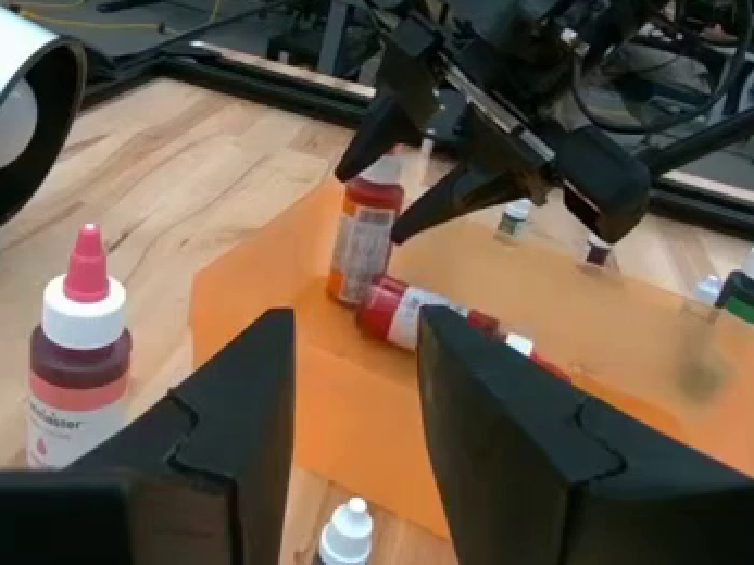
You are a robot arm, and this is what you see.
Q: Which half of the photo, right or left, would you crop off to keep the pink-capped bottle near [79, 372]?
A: right
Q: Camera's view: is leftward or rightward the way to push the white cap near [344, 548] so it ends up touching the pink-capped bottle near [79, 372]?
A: leftward
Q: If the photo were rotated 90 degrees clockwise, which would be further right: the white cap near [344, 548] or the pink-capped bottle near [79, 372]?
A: the pink-capped bottle
